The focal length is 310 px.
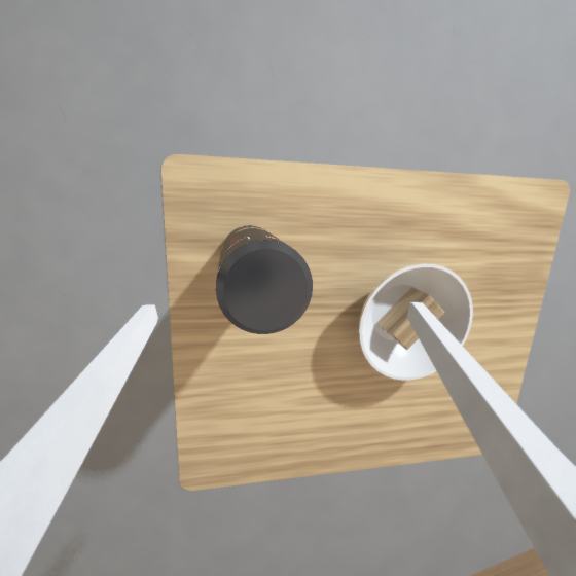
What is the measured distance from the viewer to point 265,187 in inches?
11.07

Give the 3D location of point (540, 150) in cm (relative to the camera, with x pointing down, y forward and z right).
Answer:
(-14.1, 32.2, 26.0)

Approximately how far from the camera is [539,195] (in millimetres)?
334

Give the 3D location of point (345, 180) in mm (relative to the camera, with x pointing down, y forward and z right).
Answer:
(-101, 292, 53)

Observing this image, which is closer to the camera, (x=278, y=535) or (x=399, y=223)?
(x=399, y=223)

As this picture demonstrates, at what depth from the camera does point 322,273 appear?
311 mm

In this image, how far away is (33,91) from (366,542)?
1.977 feet

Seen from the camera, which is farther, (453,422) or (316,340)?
(453,422)

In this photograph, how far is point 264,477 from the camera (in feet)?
1.187

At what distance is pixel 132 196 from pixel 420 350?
1.047 ft

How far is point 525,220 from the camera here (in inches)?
13.33

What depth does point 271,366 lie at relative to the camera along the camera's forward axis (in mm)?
327

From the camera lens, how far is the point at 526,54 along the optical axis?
0.965ft

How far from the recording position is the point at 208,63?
0.820 feet

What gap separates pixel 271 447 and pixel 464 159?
36.6 centimetres

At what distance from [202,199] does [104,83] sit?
0.109 meters

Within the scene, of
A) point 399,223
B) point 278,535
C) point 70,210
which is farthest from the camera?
point 278,535
